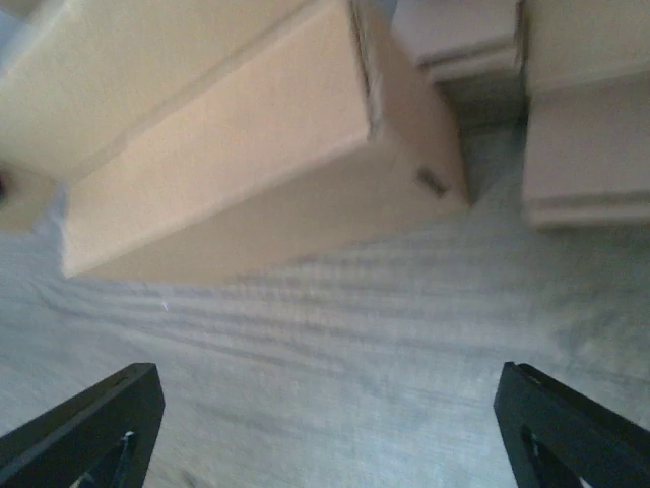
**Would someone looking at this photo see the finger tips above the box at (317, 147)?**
No.

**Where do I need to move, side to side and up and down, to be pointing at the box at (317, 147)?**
Roughly 0.4 centimeters to the left and 4.8 centimeters up.

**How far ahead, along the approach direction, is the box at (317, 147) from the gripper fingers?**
Estimated 4.4 centimeters.

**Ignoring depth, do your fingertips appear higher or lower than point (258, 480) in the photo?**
In the photo, the fingertips appear higher than point (258, 480).

